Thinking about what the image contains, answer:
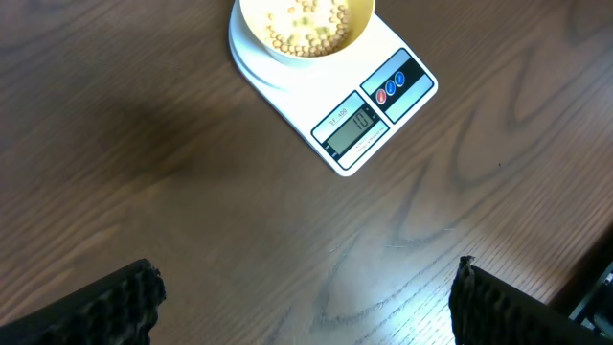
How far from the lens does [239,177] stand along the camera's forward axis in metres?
0.332

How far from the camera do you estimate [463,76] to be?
362 mm

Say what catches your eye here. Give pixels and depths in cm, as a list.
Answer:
- blue button (393, 84): 33.5 cm

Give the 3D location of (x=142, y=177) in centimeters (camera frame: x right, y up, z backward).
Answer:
(-17.6, -0.5, -32.6)

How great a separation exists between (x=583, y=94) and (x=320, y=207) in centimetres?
34.4

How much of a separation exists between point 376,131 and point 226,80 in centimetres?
17.5

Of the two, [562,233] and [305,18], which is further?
[562,233]

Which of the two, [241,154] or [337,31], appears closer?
[337,31]

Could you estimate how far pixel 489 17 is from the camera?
375 millimetres

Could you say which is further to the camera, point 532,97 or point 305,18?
point 532,97

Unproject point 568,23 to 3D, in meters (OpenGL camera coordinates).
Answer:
(0.319, 0.184, -0.379)

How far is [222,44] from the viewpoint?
35.1 centimetres

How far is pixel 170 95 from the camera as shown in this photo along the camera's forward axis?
0.340 metres

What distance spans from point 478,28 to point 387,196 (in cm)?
23.6

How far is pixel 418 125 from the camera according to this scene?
35.1 cm

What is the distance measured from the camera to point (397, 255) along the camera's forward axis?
0.330m

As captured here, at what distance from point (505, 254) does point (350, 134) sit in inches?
8.44

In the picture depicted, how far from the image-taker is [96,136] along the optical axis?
330mm
